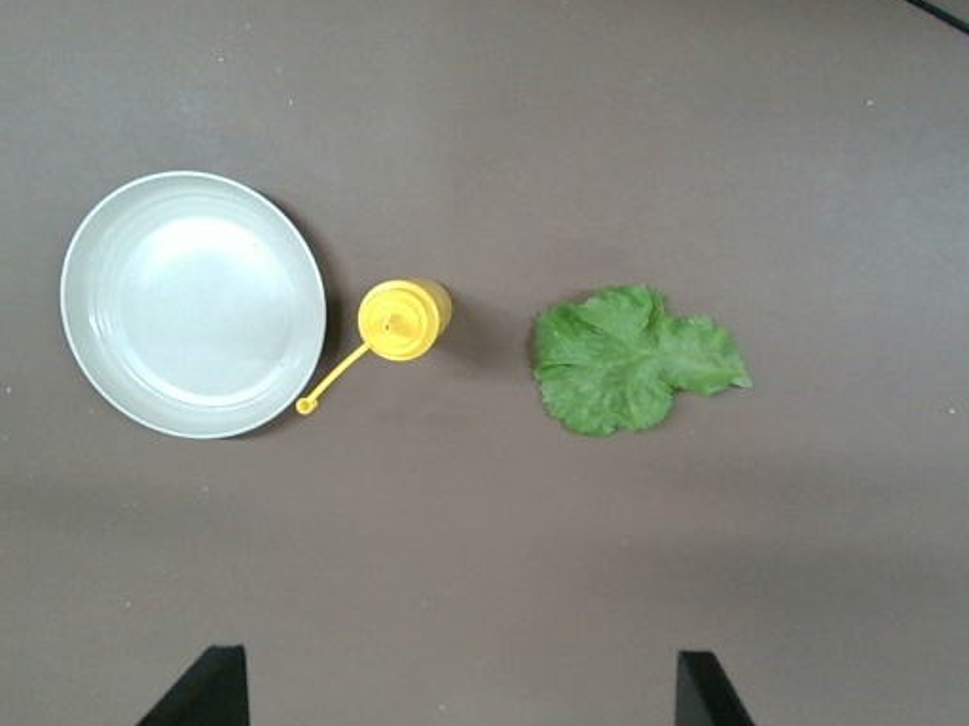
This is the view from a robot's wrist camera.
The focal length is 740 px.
If the gripper moves 60cm in the direction it points, is it still short of the leaf, or not? Yes or no? no
In the wrist image, what vertical offset does the leaf have from the end effector's pointing axis? up by 5cm
Need the left-right offset of the leaf wrt the fingertips. right by 9cm
